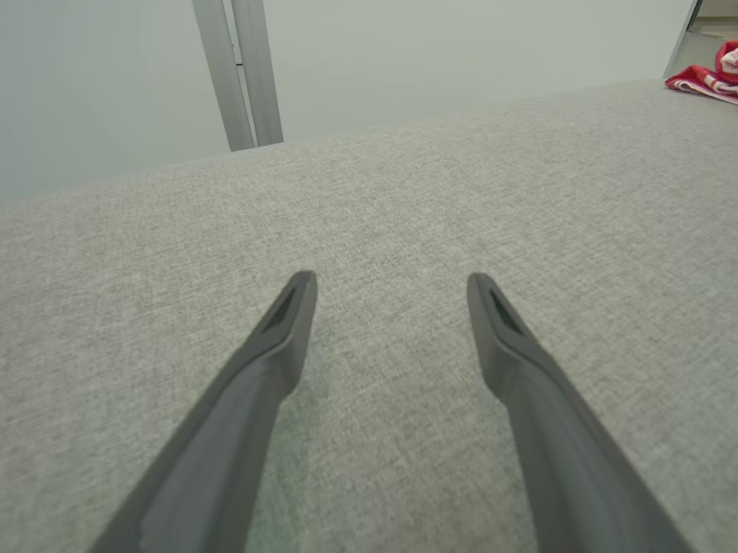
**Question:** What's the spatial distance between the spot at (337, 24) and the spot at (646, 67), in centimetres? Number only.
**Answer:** 77.8

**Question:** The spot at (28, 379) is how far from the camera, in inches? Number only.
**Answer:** 4.1

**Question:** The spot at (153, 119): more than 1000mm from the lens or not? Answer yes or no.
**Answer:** No

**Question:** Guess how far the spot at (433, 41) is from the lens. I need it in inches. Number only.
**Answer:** 22.2

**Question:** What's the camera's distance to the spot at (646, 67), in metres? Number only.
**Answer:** 0.822

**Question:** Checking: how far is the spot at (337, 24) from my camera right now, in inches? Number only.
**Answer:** 19.3

